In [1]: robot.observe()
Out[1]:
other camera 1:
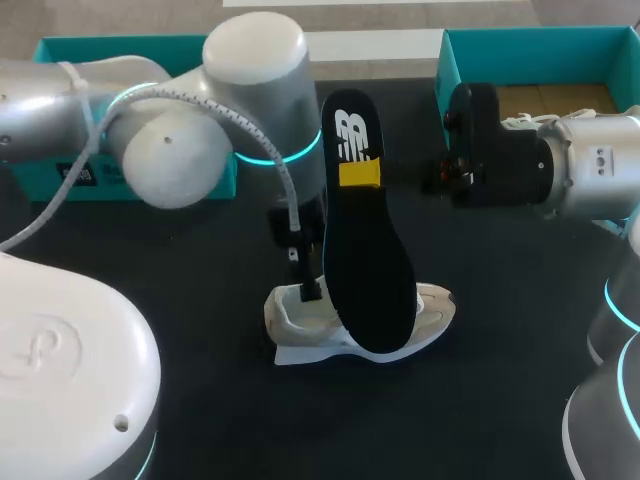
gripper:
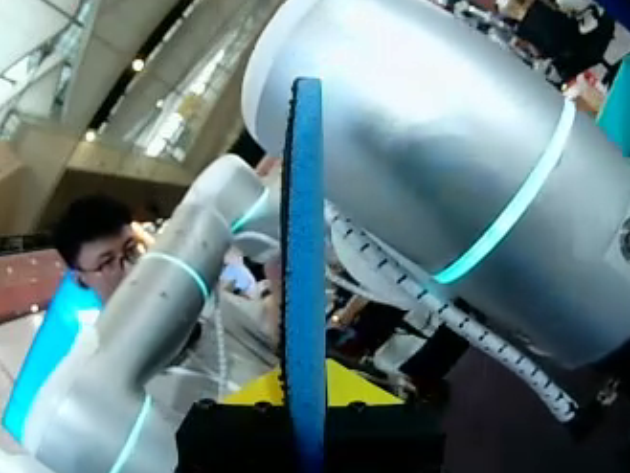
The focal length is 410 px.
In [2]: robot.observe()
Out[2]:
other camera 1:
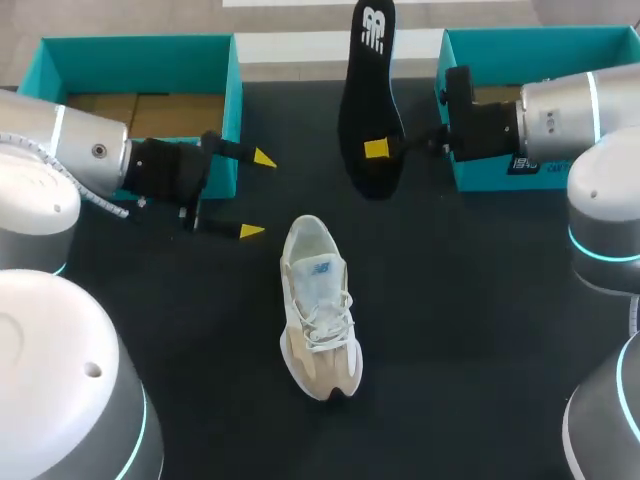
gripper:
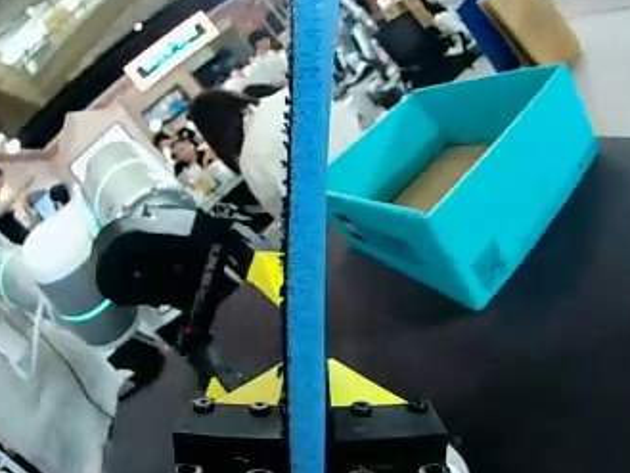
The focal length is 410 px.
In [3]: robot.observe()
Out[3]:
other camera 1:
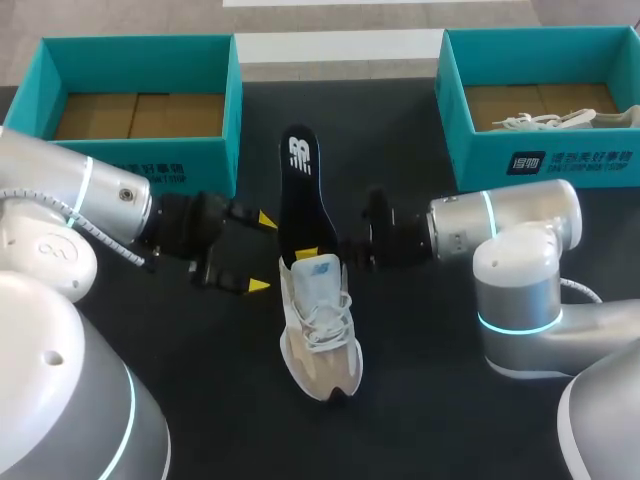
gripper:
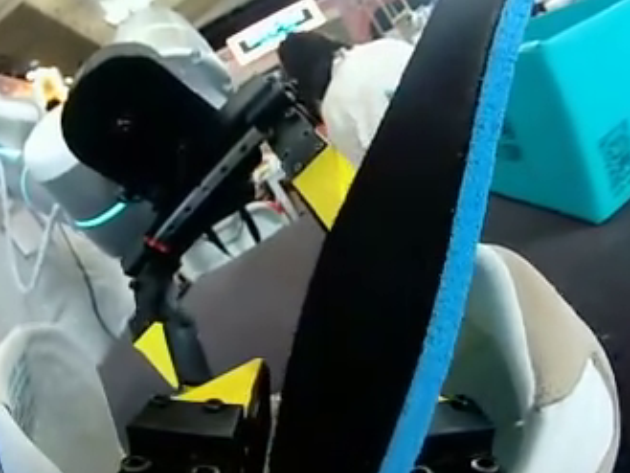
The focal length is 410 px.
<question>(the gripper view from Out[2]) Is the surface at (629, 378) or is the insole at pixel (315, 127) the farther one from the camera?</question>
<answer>surface at (629, 378)</answer>
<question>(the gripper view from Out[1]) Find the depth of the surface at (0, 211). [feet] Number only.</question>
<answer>13.4</answer>
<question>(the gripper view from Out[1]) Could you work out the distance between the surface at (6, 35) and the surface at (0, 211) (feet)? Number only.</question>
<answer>7.4</answer>
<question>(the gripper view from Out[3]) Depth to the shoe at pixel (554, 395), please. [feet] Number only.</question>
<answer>0.2</answer>
